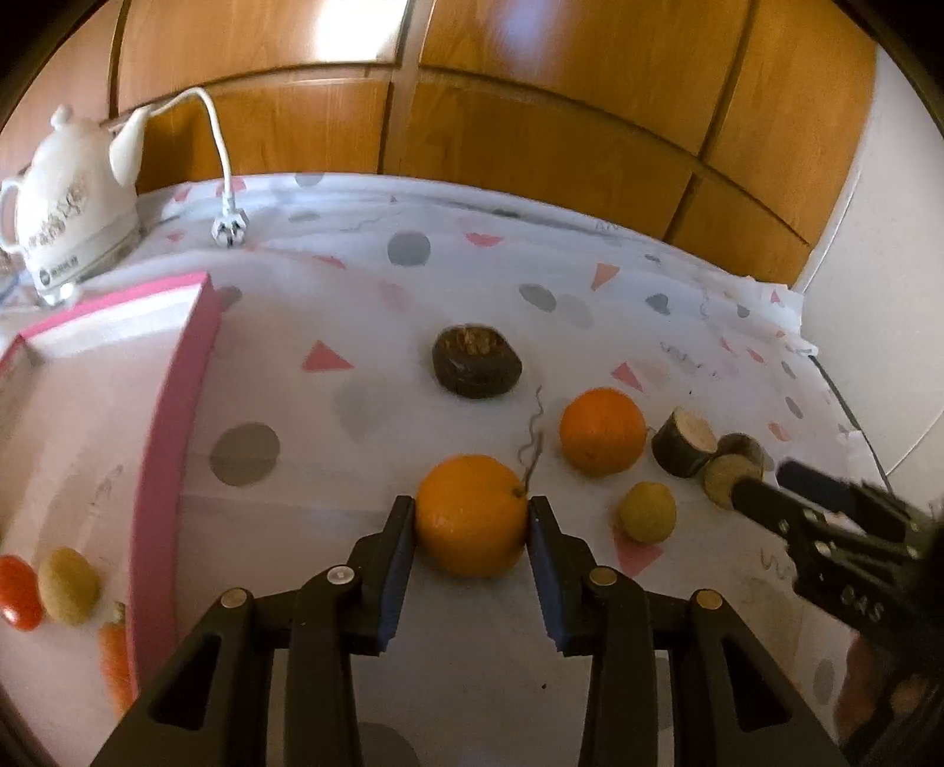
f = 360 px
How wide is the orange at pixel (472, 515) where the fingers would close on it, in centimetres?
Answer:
3 cm
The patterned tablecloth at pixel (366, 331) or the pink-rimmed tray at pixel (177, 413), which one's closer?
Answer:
the pink-rimmed tray
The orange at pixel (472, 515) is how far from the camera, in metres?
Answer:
0.10 m
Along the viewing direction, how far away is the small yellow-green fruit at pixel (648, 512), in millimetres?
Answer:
128 mm
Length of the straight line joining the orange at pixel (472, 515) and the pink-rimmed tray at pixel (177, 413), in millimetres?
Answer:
119 mm
